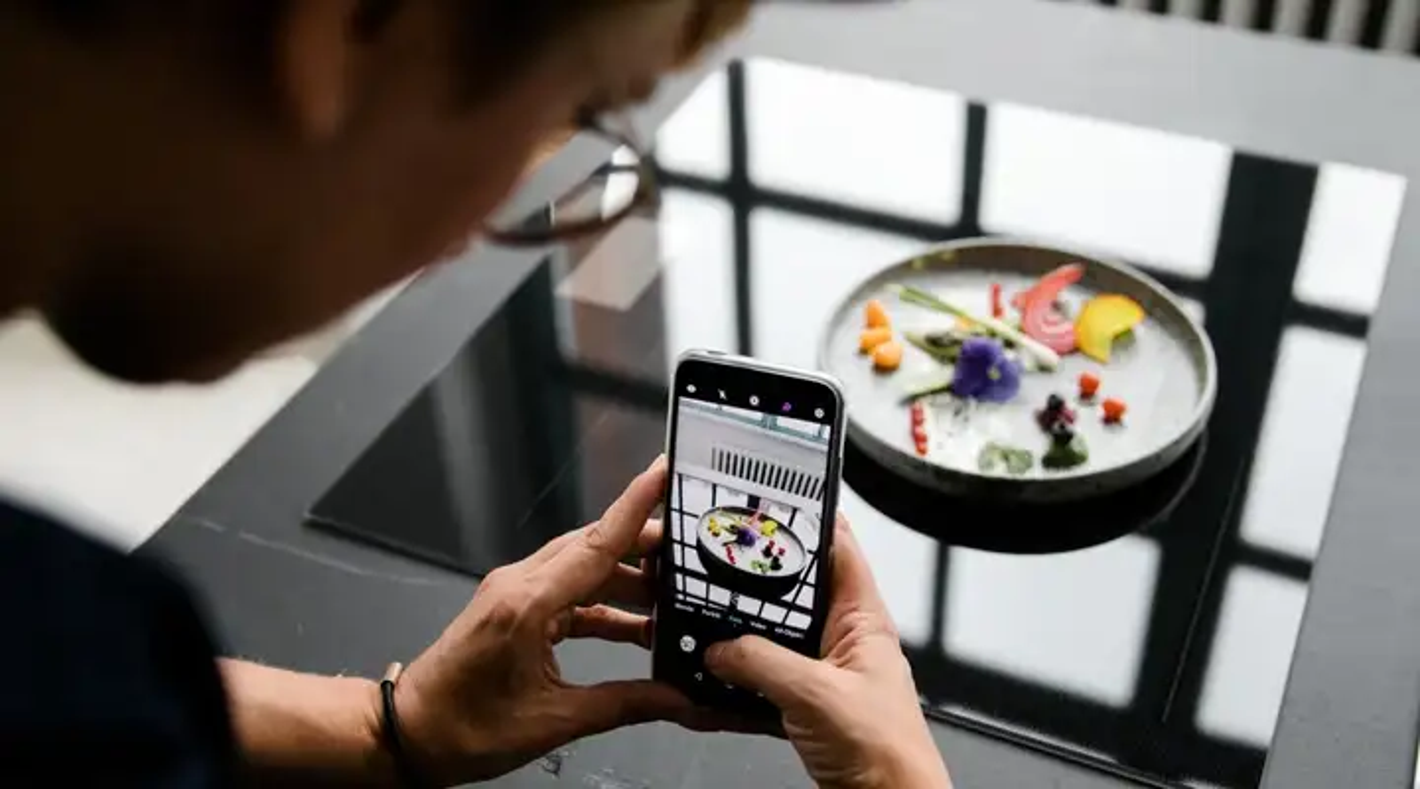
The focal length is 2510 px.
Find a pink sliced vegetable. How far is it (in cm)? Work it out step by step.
Location: (1046, 310)
Endpoints: (1046, 346), (1056, 269)
Apparent span = √((1056 - 1046)² + (346 - 269)²) = 78 px
Physical span ≈ 4.2 cm
Depth = focal length × physical span / apparent span = 2510 × 4.2 / 78 = 135.2 cm
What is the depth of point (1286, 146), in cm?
153.5
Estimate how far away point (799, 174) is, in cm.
154.2
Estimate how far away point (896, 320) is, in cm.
137.5
